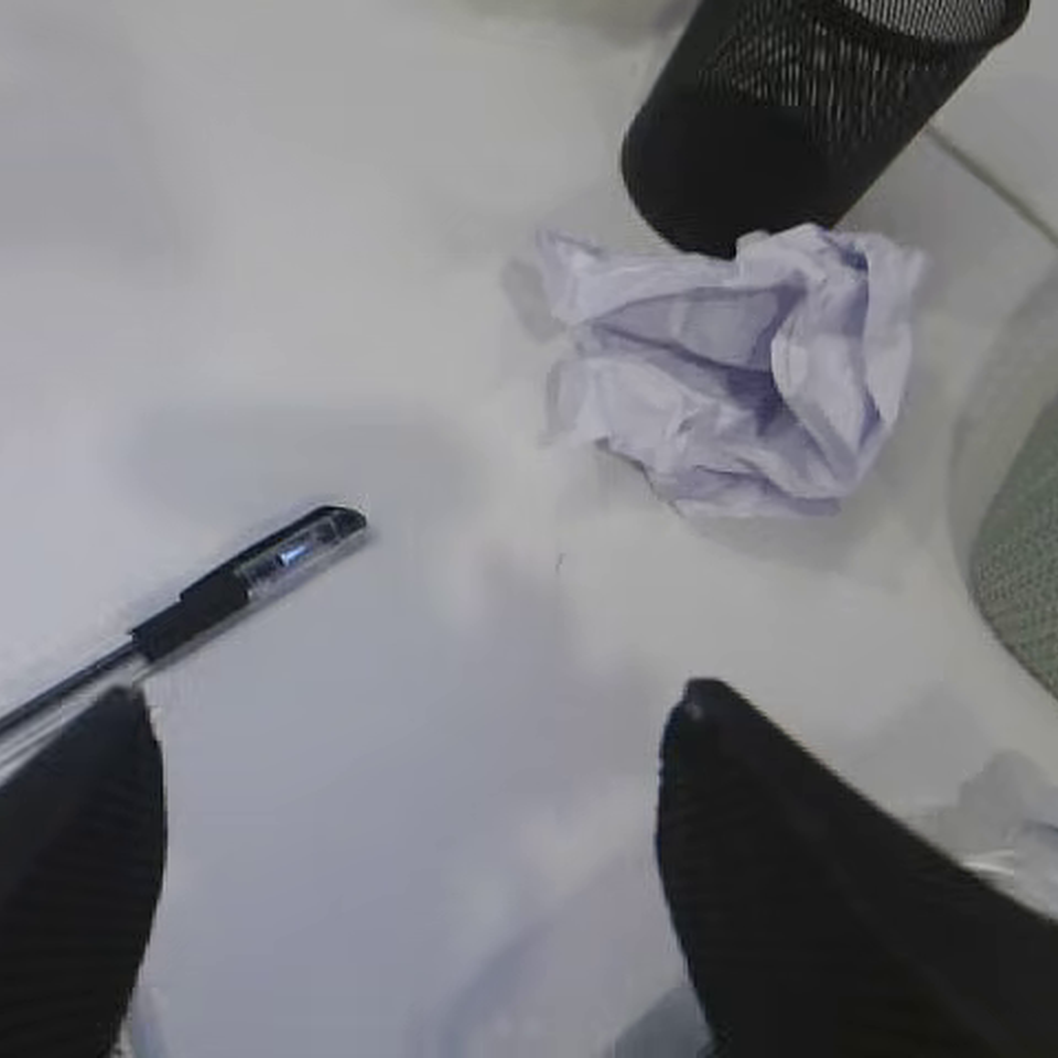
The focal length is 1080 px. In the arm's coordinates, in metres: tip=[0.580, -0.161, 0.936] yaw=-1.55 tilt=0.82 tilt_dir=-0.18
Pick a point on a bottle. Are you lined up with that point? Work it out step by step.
Bottle: at (1032, 818)
Going straight down, the gripper lands at: (268, 821)
Error right in the picture ≈ 0.195 m
Error up in the picture ≈ -0.001 m
Picture right, in the arm's axes = (cos(yaw), sin(yaw)) = (cos(-1.55), sin(-1.55)) = (0.021, -1.000)
Picture up, in the arm's axes = (-sin(yaw), cos(yaw)) = (1.000, 0.021)
Move = error right × picture right + error up × picture up = 0.195 × (0.021, -1.000) + (-0.001) × (1.000, 0.021) = (0.003, -0.195) m
New position = tip + move = (0.580, -0.161) + (0.003, -0.195) = (0.583, -0.356) m
Length of the move = √(0.003² + (-0.195)²) = 0.195 m
Lined up (within 0.02 m)? 0.195 ≥ 0.02, so no
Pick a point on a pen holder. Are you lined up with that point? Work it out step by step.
Pen holder: at (812, 100)
Going straight down, the gripper lands at: (268, 821)
Error right in the picture ≈ 0.141 m
Error up in the picture ≈ 0.191 m
Picture right, in the arm's axes = (cos(yaw), sin(yaw)) = (cos(-1.55), sin(-1.55)) = (0.021, -1.000)
Picture up, in the arm's axes = (-sin(yaw), cos(yaw)) = (1.000, 0.021)
Move = error right × picture right + error up × picture up = 0.141 × (0.021, -1.000) + 0.191 × (1.000, 0.021) = (0.194, -0.137) m
New position = tip + move = (0.580, -0.161) + (0.194, -0.137) = (0.774, -0.298) m
Length of the move = √(0.194² + (-0.137)²) = 0.237 m
Lined up (within 0.02 m)? 0.237 ≥ 0.02, so no
